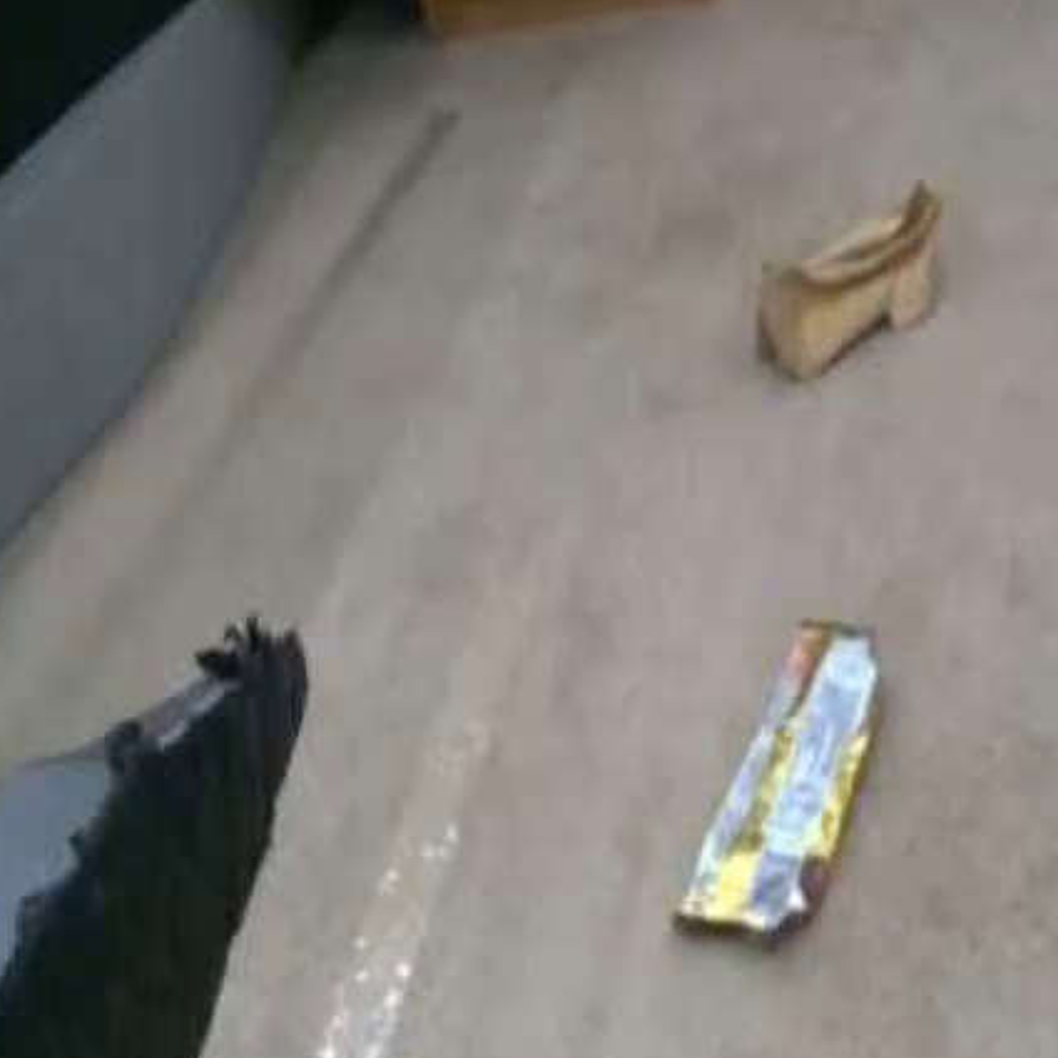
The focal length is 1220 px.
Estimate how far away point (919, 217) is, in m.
1.005
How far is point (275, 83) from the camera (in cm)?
155.2
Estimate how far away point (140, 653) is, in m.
0.917
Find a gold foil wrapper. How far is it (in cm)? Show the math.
Location: (763, 867)
Edge pixels: (739, 930), (858, 631)
Span in pixels = sqrt((858 - 739)^2 + (930 - 631)^2) = 322 px
Actual span ≈ 18.0 cm
Depth = focal length * actual span / span in pixels = 1220 * 18.0 / 322 = 68.2 cm
